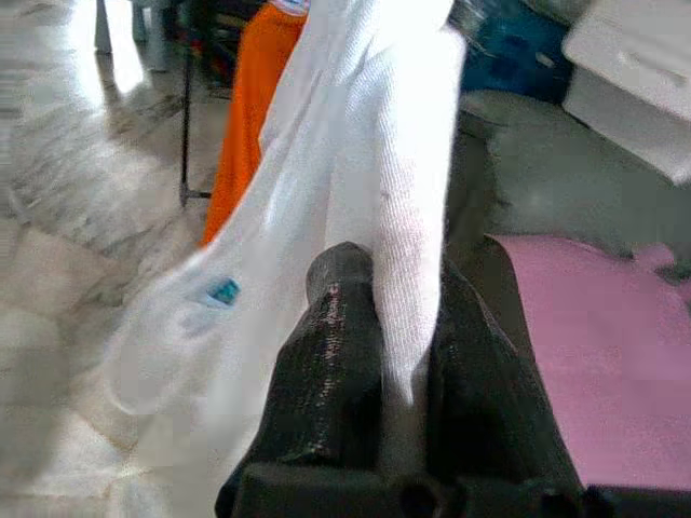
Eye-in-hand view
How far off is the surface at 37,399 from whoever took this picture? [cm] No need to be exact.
roughly 85 centimeters

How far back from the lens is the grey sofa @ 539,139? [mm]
roughly 872 millimeters

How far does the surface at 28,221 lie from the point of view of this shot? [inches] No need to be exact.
roughly 44 inches

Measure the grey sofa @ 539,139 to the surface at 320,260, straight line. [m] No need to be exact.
roughly 0.90 meters

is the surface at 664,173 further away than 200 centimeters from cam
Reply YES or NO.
NO

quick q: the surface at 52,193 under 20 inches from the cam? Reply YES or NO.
NO

